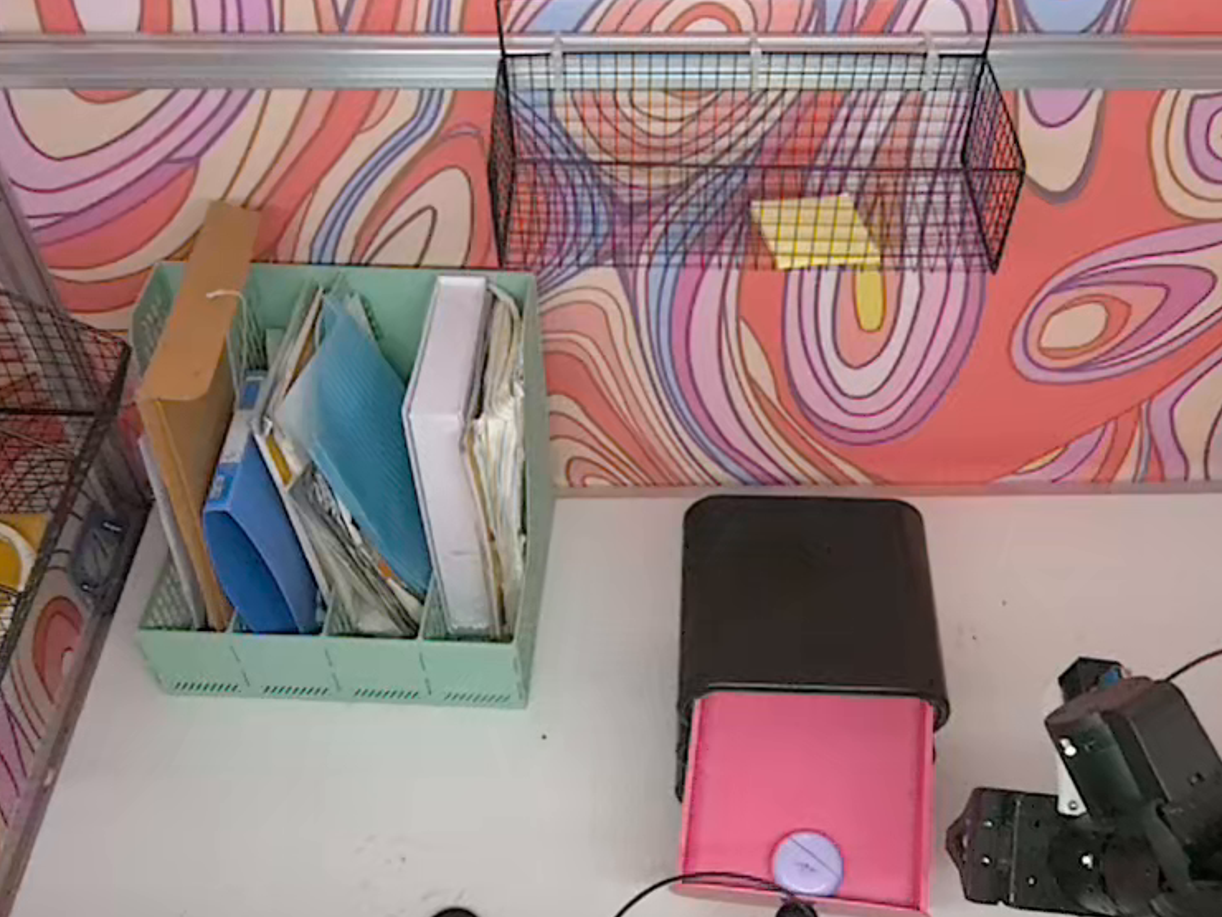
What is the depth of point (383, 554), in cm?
100.5
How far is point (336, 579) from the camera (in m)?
1.043
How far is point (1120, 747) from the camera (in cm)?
58.4
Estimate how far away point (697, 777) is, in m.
0.861
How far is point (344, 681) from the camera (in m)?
1.048
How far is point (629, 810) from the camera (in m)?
1.000
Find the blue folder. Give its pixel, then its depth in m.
(263, 567), 0.951 m
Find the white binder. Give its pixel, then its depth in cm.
(458, 577), 104.7 cm
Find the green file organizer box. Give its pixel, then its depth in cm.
(383, 541), 99.9 cm
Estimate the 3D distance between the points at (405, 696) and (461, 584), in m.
0.110
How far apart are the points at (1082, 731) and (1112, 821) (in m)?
0.048
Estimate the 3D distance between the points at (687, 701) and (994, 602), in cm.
40.3
